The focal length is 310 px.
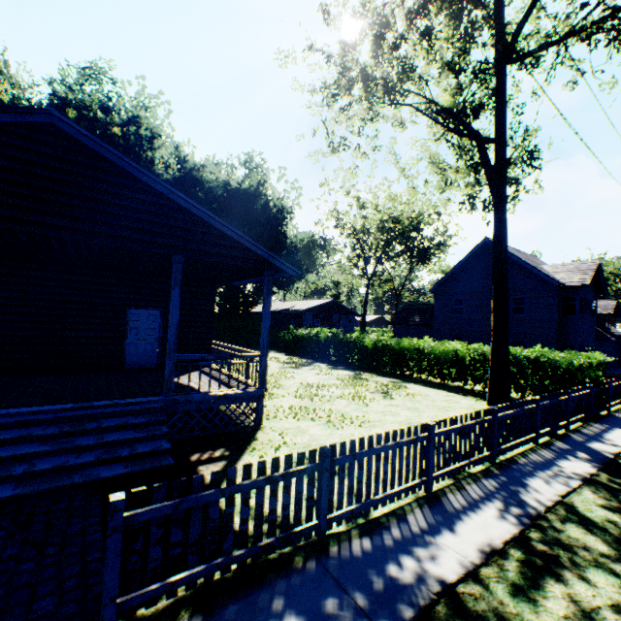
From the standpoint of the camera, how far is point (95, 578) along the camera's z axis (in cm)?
354

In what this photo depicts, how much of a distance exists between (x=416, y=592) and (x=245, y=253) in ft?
24.8

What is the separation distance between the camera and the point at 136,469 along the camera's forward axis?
5.72 m

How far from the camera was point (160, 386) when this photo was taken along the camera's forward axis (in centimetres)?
883

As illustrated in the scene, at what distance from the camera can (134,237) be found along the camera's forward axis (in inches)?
277

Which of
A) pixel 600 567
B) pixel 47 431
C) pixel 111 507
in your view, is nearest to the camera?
pixel 111 507

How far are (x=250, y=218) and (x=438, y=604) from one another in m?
41.4

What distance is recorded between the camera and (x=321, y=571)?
3688 millimetres

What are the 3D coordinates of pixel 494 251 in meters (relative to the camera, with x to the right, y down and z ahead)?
(7.62, -2.43, 12.88)

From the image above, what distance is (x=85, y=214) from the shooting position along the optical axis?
6.52m

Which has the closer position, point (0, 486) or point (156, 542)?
point (156, 542)

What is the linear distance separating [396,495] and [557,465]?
4599 mm

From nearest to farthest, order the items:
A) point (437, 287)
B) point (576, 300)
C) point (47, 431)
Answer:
point (47, 431) < point (576, 300) < point (437, 287)

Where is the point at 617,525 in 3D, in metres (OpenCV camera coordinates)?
(4.87, 3.41, 4.93)

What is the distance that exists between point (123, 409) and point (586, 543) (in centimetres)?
831

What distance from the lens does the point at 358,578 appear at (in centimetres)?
362

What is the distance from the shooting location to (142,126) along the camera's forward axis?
3641 centimetres

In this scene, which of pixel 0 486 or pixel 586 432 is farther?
pixel 586 432

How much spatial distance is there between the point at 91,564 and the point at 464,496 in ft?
18.7

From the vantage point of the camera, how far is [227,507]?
3.62 metres

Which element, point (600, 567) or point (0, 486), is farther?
point (0, 486)

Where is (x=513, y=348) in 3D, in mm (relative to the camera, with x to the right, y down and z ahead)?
(9334, 1760, 14258)

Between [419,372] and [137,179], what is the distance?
16.5 m
